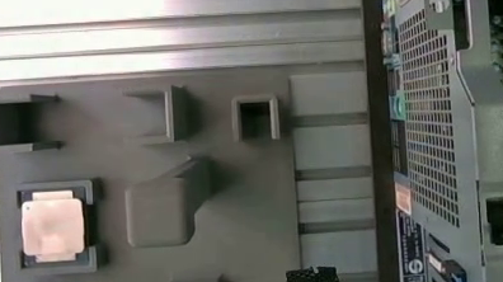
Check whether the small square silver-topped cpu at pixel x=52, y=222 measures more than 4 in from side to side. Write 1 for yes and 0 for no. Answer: 0
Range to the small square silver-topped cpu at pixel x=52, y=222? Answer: 0.351 m
